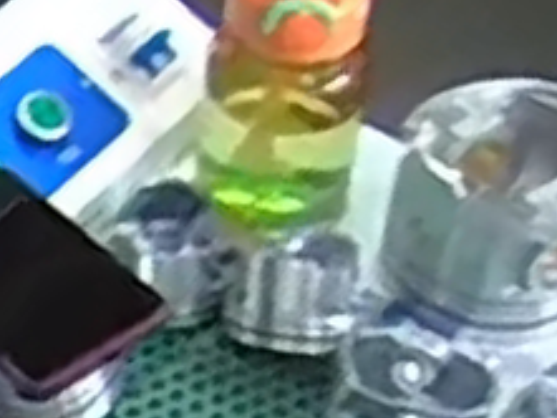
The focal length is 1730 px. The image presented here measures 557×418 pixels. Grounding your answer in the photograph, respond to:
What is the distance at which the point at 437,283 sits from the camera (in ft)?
3.091

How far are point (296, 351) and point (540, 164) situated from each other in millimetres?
204

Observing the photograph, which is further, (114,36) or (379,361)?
(114,36)

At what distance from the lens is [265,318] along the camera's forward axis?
0.860 metres

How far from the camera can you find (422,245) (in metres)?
0.935

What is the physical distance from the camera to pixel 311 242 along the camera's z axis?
0.919 m

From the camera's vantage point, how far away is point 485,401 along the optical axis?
826 millimetres

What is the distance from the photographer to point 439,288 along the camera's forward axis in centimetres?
94.4

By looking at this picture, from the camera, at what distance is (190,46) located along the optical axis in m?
1.051

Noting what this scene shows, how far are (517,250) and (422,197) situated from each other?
0.059 metres

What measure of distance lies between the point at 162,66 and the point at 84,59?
49 mm

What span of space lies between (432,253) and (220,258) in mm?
116

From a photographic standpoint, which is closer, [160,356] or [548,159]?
[160,356]

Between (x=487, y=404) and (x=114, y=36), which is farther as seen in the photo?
(x=114, y=36)

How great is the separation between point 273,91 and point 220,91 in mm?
33

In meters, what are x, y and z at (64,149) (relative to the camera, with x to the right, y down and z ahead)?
(-0.120, -0.033, 0.966)

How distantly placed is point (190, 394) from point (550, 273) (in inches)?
8.20

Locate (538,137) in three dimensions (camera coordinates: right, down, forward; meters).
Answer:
(0.141, -0.039, 0.969)

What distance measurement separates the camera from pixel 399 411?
824mm

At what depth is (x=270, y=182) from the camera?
3.331 ft

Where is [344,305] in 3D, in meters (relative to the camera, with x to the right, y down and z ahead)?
(0.032, 0.048, 0.867)
